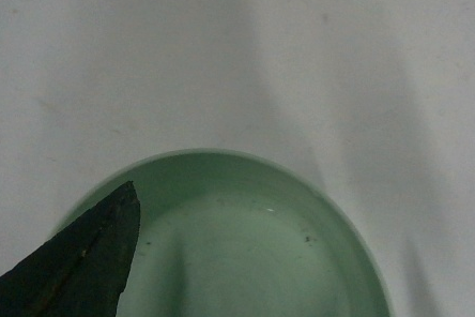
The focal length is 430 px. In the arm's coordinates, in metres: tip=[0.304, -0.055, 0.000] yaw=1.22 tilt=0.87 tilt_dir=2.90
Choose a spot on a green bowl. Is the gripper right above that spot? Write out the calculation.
Green bowl: pixel (249, 257)
Spot straight below the gripper: (326, 223)
Offset right in the image ≈ -0.032 m
Offset up in the image ≈ -0.015 m
Image right, in the arm's axes = (cos(yaw), sin(yaw)) = (cos(1.22), sin(1.22)) = (0.344, 0.939)
Image up, in the arm's axes = (-sin(yaw), cos(yaw)) = (-0.939, 0.344)
Move = offset right × image right + offset up × image up = -0.032 × (0.344, 0.939) + (-0.015) × (-0.939, 0.344) = (0.003, -0.035) m
Goal = tip + move = (0.304, -0.055) + (0.003, -0.035) = (0.307, -0.090) m
Distance to move = √(0.003² + (-0.035)²) = 0.035 m
Lined up (within 0.02 m)? 0.035 ≥ 0.02, so no
